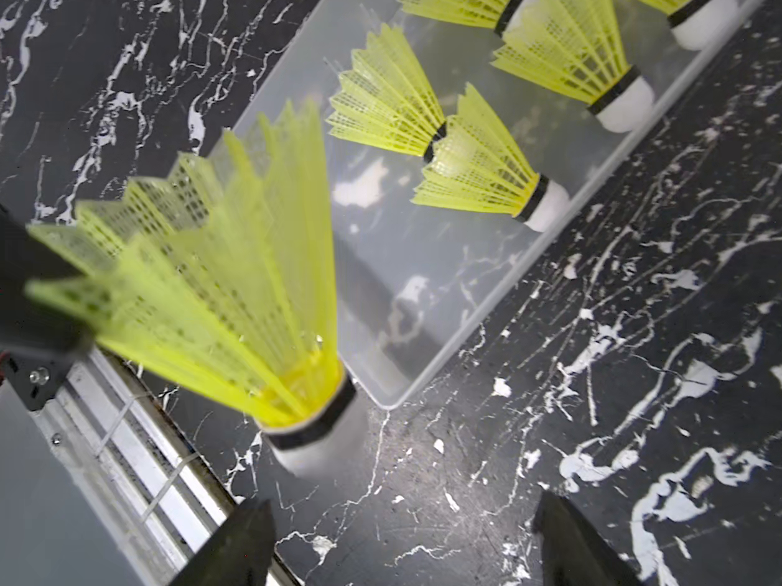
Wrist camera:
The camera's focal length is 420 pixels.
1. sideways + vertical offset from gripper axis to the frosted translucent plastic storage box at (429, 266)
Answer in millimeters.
It's 13 mm right and 21 mm down in the gripper's frame.
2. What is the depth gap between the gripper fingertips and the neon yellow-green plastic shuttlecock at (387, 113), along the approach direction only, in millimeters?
Roughly 172 mm ahead of the tips.
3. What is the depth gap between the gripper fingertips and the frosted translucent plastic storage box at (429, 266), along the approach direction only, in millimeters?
Roughly 174 mm ahead of the tips.
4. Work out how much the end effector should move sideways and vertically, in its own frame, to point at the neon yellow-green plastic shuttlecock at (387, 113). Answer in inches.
To line the gripper up with the neon yellow-green plastic shuttlecock at (387, 113) in its own frame, it should move 0.5 in left and 2.5 in up.
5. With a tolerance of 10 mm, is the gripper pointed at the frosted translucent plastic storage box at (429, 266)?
No
